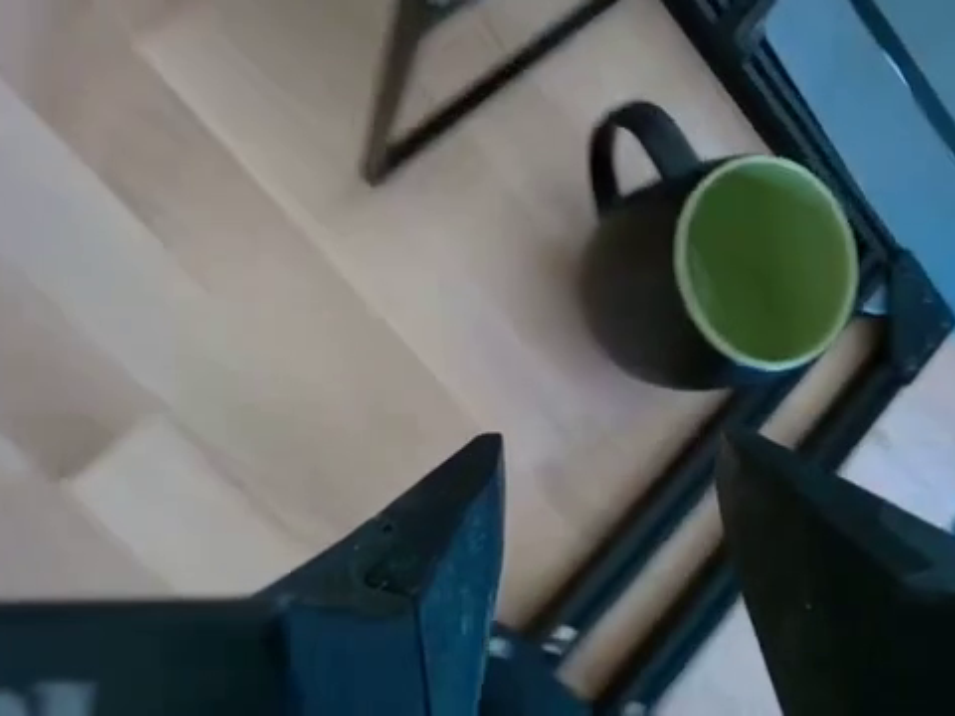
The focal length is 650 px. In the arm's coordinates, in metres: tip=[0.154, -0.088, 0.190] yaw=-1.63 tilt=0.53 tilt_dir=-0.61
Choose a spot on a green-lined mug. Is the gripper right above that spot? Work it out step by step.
Green-lined mug: at (725, 269)
Where the gripper would land: (607, 469)
Gap right in the picture ≈ 0.122 m
Gap up in the picture ≈ 0.077 m
Picture right, in the arm's axes = (cos(yaw), sin(yaw)) = (cos(-1.63), sin(-1.63)) = (-0.059, -0.998)
Picture up, in the arm's axes = (-sin(yaw), cos(yaw)) = (0.998, -0.059)
Move = gap right × picture right + gap up × picture up = 0.122 × (-0.059, -0.998) + 0.077 × (0.998, -0.059) = (0.070, -0.126) m
Goal = tip + move = (0.154, -0.088) + (0.070, -0.126) = (0.224, -0.214) m
Distance to move = √(0.070² + (-0.126)²) = 0.144 m
Lined up (within 0.02 m)? 0.144 ≥ 0.02, so no
